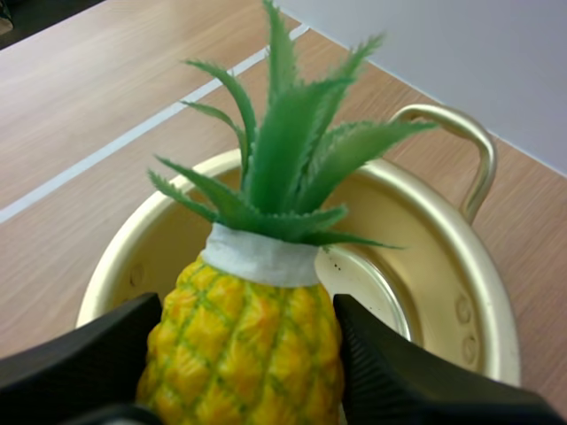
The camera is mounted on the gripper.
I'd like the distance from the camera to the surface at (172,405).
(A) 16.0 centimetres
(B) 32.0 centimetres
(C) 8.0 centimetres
C

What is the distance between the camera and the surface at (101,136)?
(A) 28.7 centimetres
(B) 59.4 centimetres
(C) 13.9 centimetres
A

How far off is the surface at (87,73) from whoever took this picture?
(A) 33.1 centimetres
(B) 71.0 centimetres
A

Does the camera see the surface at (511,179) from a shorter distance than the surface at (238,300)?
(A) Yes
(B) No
B

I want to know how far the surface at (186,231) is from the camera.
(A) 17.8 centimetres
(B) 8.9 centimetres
A

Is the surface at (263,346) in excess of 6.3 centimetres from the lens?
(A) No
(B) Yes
B

